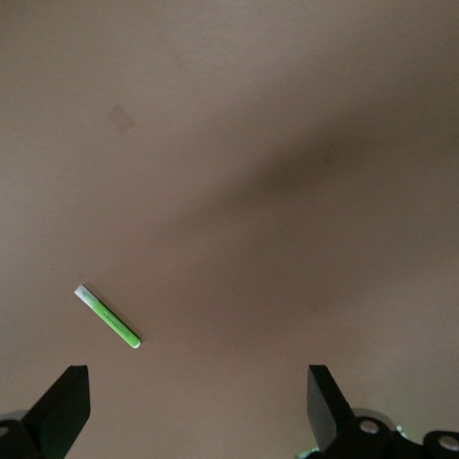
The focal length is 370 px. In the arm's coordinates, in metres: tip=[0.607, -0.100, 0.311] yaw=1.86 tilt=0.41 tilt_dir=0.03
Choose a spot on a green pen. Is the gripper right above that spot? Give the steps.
Green pen: at (82, 292)
Going straight down, the gripper lands at: (242, 162)
Gap right in the image ≈ -0.236 m
Gap up in the image ≈ -0.197 m
Image right, in the arm's axes = (cos(yaw), sin(yaw)) = (cos(1.86), sin(1.86)) = (-0.285, 0.958)
Image up, in the arm's axes = (-sin(yaw), cos(yaw)) = (-0.958, -0.285)
Move = gap right × image right + gap up × image up = -0.236 × (-0.285, 0.958) + (-0.197) × (-0.958, -0.285) = (0.256, -0.170) m
New position = tip + move = (0.607, -0.100) + (0.256, -0.170) = (0.863, -0.270) m
Distance to move = √(0.256² + (-0.170)²) = 0.307 m
Lined up (within 0.02 m)? 0.307 ≥ 0.02, so no
